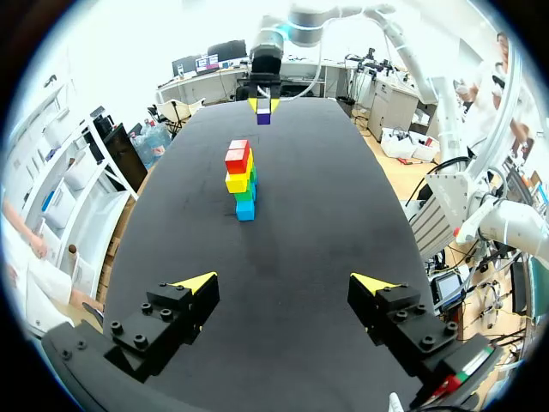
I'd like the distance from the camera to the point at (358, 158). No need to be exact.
46 centimetres
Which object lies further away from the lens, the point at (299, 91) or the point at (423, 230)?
the point at (299, 91)
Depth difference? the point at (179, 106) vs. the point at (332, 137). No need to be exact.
103 centimetres
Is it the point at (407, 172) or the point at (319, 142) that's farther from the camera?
the point at (407, 172)
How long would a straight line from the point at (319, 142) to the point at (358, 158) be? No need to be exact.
13 centimetres
